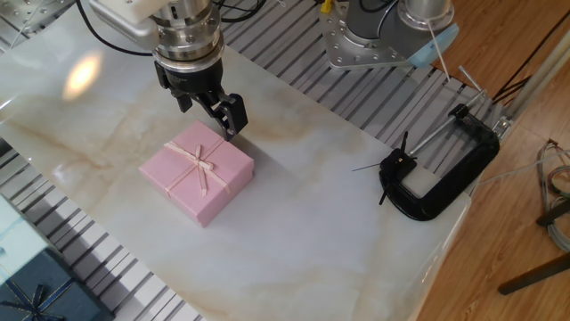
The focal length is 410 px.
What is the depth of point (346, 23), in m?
1.012
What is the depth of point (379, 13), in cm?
90.5
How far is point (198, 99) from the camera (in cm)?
55.9
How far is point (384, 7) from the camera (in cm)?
89.7
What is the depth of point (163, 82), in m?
0.612
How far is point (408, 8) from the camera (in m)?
0.822
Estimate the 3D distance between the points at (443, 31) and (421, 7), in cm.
8.3
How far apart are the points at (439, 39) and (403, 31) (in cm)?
7.6
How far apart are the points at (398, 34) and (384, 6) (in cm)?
7.2
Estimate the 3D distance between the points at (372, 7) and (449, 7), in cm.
17.6
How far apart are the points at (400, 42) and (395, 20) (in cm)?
4.6
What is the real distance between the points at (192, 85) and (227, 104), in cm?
5.0
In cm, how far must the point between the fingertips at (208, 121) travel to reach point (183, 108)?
4.6
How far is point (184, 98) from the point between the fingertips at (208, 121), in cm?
5.1
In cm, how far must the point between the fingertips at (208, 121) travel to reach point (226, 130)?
5.8
